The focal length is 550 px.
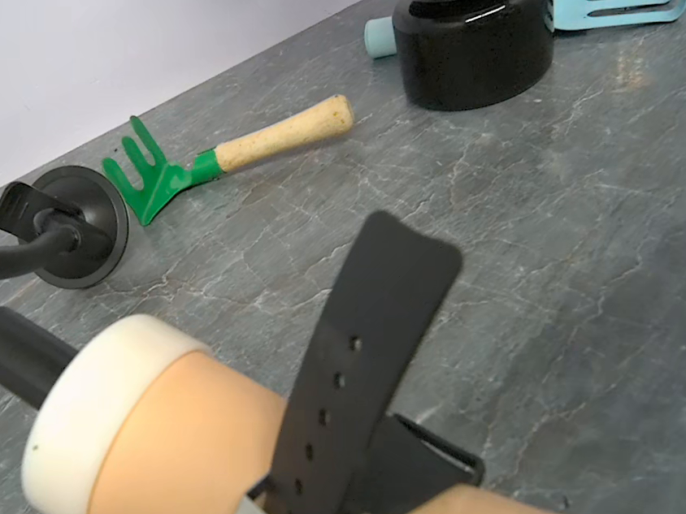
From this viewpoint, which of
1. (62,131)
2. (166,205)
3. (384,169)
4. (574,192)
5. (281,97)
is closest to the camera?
(574,192)

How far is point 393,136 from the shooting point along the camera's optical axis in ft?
1.13

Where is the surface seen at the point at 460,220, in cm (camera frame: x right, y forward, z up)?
(5.4, 26.9, 1.6)

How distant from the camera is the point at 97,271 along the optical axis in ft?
1.01

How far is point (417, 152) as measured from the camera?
0.32 m

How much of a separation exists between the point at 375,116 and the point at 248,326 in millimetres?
176

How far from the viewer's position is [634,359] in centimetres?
19.4

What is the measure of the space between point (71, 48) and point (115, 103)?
0.06 m

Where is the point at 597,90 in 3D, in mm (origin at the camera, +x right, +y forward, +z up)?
(137, 319, 84)

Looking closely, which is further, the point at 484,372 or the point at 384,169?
the point at 384,169

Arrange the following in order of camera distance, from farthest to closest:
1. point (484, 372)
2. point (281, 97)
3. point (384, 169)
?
point (281, 97) → point (384, 169) → point (484, 372)

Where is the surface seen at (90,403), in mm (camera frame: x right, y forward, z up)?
(-47, 96, -25)

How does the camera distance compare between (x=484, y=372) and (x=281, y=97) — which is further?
(x=281, y=97)

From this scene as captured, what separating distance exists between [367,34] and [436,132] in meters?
0.13

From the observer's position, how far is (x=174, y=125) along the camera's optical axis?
456 millimetres

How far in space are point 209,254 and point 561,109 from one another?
20.7 centimetres

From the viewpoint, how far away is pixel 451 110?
1.131 ft

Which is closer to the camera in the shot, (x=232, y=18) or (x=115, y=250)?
(x=115, y=250)

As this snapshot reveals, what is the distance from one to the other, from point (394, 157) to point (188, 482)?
25.7cm

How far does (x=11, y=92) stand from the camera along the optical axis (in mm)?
460

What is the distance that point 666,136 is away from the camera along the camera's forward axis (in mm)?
277

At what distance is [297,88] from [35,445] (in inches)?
14.70

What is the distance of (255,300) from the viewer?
0.27 meters
